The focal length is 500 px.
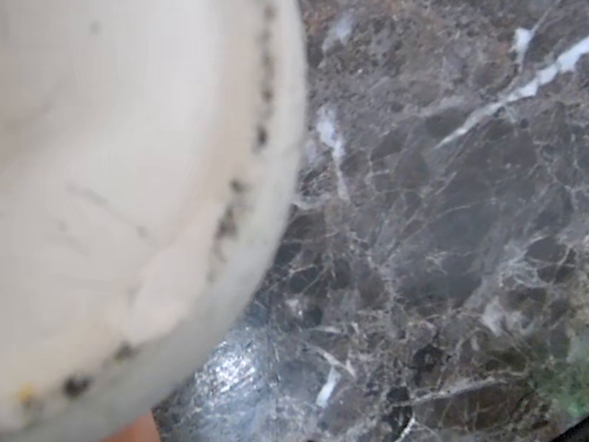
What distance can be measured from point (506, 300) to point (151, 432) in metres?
0.14

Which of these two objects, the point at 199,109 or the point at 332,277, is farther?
the point at 332,277

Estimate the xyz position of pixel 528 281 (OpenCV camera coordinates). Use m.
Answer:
(0.075, 0.018, 0.191)

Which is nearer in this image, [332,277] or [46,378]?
[46,378]

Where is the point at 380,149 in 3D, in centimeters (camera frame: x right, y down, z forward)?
(2.5, -2.2, 16.9)

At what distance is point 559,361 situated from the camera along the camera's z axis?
19.5cm

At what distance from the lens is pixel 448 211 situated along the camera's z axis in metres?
0.18

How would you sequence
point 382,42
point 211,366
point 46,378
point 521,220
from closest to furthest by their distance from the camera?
point 46,378, point 211,366, point 382,42, point 521,220

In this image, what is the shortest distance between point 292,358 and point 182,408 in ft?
0.12

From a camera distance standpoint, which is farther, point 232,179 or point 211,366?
point 211,366

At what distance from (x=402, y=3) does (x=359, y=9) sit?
1.6 centimetres

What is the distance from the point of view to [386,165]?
0.17 metres

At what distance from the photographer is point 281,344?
0.15 meters

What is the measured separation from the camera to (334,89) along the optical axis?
16.3cm

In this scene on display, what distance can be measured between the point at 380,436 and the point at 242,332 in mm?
55

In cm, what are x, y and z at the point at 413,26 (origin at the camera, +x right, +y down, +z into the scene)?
(3.7, -6.0, 17.4)

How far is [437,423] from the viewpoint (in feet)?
0.58

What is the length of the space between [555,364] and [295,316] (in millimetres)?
94

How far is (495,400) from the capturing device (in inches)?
7.28

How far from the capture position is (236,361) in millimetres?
149

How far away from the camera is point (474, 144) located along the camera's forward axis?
7.19 inches

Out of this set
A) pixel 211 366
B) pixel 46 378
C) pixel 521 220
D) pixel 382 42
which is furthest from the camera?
pixel 521 220

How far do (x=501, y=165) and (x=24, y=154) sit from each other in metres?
0.17
